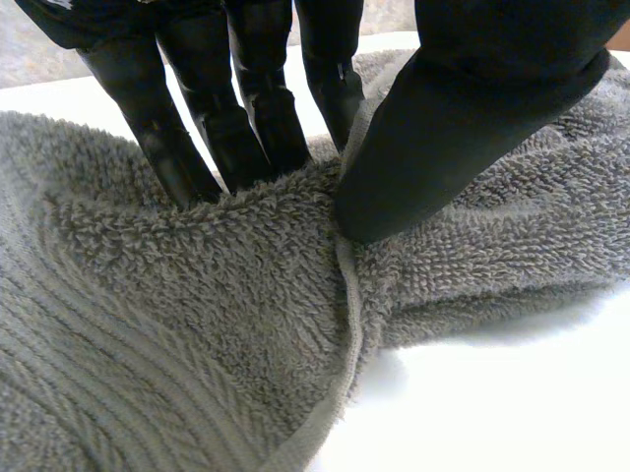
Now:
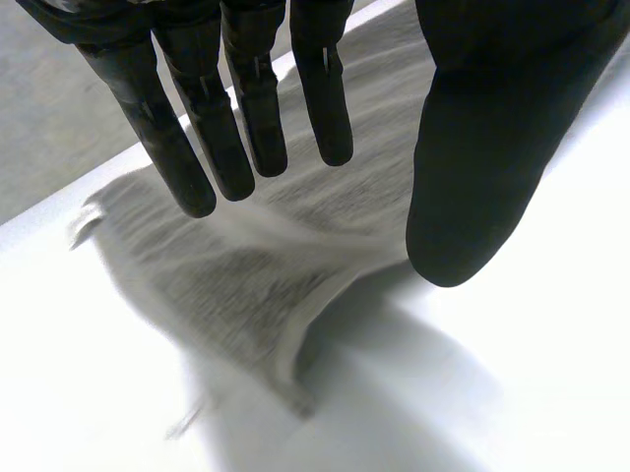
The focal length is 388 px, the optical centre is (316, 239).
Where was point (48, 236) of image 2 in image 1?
out of view
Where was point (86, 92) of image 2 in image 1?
out of view
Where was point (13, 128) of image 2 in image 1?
out of view
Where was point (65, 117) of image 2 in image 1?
out of view
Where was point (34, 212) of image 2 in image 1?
out of view
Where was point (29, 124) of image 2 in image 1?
out of view
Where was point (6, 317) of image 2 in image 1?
out of view
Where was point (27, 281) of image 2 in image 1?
out of view
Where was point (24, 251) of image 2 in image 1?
out of view
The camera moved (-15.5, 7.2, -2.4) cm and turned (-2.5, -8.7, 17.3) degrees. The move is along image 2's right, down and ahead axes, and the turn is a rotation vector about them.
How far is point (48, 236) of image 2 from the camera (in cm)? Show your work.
In image 1: out of view, so can't triangulate
Estimated depth ~ 42.4 cm
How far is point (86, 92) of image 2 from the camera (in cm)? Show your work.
In image 1: out of view, so can't triangulate
Estimated depth ~ 57.5 cm
